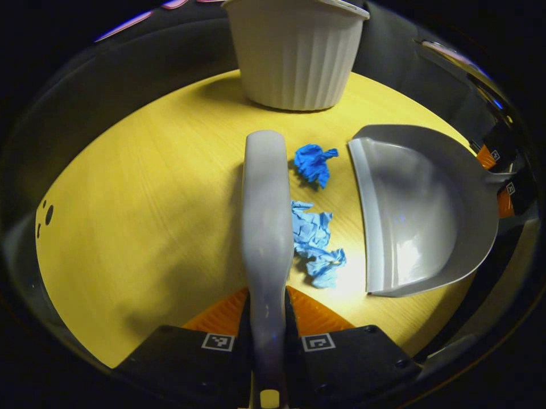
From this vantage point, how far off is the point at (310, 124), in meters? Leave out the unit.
0.248

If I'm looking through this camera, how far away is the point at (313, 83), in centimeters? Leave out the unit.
19.3

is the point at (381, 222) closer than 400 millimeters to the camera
yes

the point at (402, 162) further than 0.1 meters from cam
yes

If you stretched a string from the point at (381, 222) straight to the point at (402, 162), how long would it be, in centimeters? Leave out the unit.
12.6

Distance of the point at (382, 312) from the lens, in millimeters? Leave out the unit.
138

